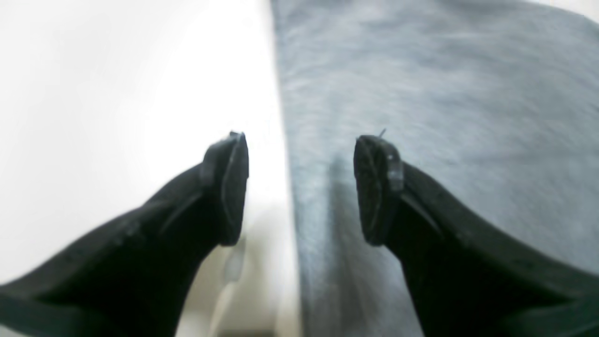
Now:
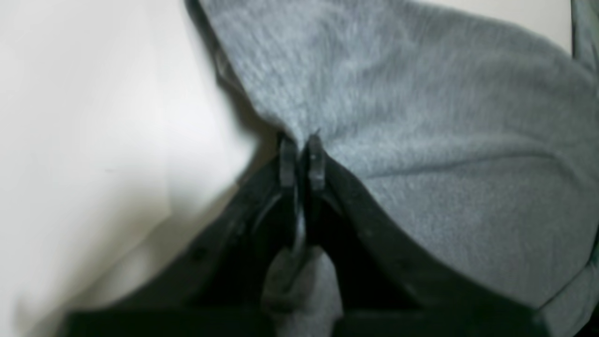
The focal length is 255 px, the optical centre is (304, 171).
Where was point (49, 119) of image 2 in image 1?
[171, 155]
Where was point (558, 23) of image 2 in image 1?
out of view
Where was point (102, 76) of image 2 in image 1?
[202, 121]
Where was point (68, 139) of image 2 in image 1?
[183, 168]
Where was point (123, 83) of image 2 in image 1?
[215, 125]
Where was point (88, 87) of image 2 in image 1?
[193, 130]
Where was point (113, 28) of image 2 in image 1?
[208, 87]
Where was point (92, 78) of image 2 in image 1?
[196, 124]
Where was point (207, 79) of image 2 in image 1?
[272, 113]
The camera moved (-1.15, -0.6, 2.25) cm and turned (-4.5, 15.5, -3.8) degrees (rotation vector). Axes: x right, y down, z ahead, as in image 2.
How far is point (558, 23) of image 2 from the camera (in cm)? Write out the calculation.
Match in image 1: out of view, so can't triangulate
Depth by eye ≈ 29.6 cm
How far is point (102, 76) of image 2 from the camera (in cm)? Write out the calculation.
Match in image 1: (202, 121)
Lens distortion: small
Without the rotation = (202, 121) rotated by (4.5, -15.5, 3.8) degrees = (111, 79)
Shift in x = 111 − 102 = 9 px, too small to triangulate
Depth by eye ≈ 11.8 cm
